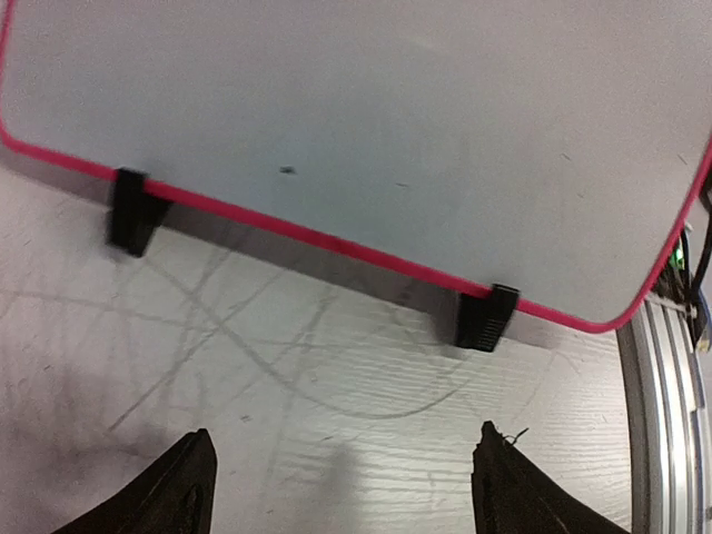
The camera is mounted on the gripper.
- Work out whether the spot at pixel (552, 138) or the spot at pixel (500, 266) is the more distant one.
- the spot at pixel (500, 266)
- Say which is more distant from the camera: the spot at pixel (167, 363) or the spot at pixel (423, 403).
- the spot at pixel (423, 403)
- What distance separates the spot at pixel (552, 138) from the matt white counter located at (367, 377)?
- roughly 120 mm
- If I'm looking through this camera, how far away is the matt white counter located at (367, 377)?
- roughly 151 mm
